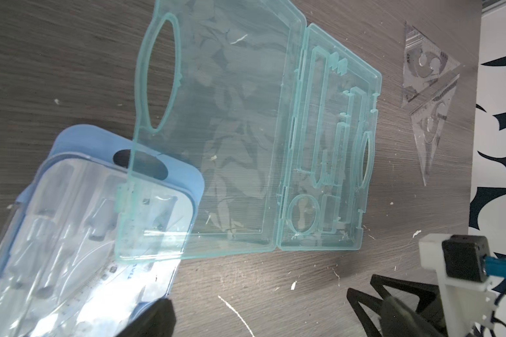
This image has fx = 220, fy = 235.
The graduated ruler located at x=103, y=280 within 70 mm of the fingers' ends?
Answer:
No.
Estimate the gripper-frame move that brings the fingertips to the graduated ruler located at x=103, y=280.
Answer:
125 mm left, 42 mm down, 54 mm forward.
